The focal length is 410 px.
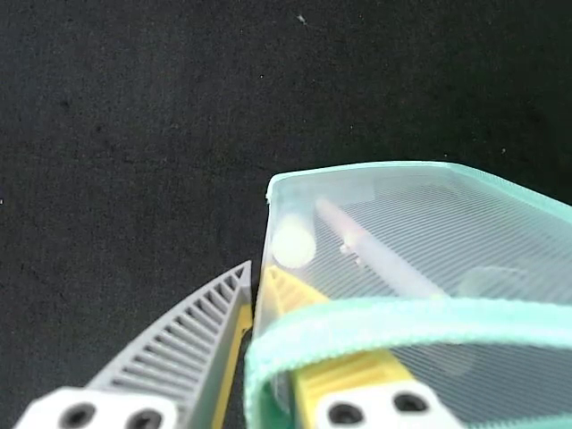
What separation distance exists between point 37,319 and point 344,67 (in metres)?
0.246

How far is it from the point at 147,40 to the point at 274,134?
0.095 meters

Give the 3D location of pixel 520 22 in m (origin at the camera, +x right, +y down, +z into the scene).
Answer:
(0.146, -0.111, 0.242)

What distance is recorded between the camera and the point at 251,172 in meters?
0.249

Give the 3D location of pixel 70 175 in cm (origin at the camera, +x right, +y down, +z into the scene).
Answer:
(-12.6, -2.1, 25.0)

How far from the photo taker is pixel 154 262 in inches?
9.95

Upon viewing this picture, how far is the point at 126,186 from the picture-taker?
25.0 cm

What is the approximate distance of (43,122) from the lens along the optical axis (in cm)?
24.9

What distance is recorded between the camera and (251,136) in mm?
247

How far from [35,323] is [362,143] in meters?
0.232

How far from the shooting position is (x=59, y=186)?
251 mm

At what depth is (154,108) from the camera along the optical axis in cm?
24.7

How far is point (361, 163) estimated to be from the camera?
246mm

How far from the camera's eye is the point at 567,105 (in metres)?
0.245

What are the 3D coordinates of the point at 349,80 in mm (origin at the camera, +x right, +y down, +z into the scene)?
(44, -77, 245)

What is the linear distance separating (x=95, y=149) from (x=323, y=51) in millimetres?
150

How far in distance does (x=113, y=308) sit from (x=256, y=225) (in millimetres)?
103

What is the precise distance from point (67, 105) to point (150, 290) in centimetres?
12.3
